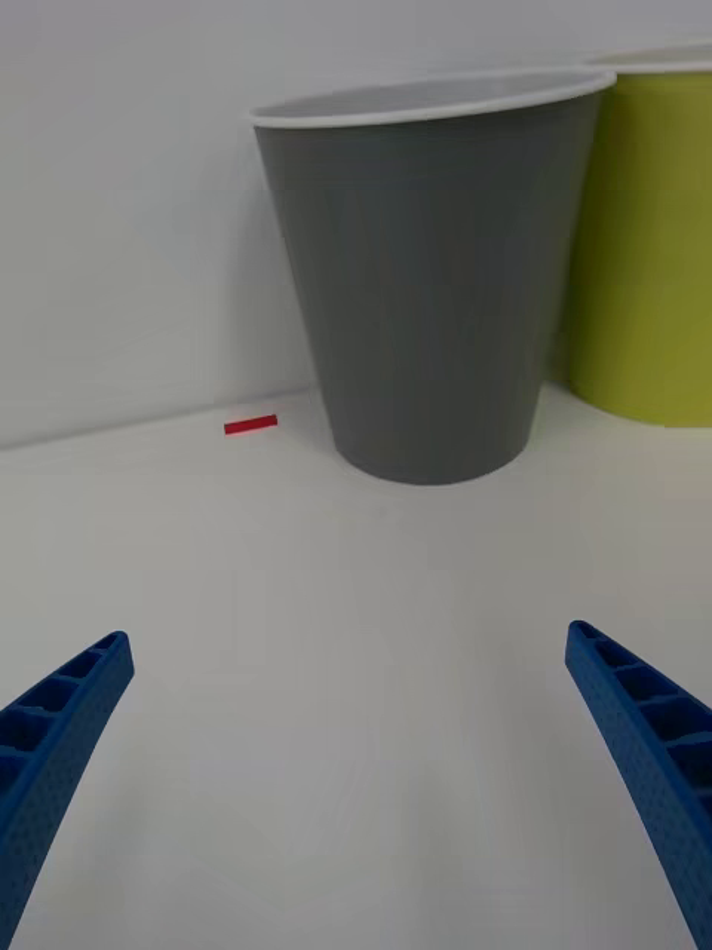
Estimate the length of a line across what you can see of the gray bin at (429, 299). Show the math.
Real size ≈ 28.3 cm
Edges: (430, 80), (482, 476)
Size in pixels = √((482 - 430)² + (476 - 80)²) = 399 px
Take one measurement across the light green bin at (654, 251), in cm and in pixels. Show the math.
Real size ≈ 26.6 cm
Edges: (634, 55), (634, 419)
Size in pixels = 419 - 55 = 364 px
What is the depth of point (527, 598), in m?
0.321
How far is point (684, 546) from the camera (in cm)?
33.9
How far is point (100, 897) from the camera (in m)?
0.221
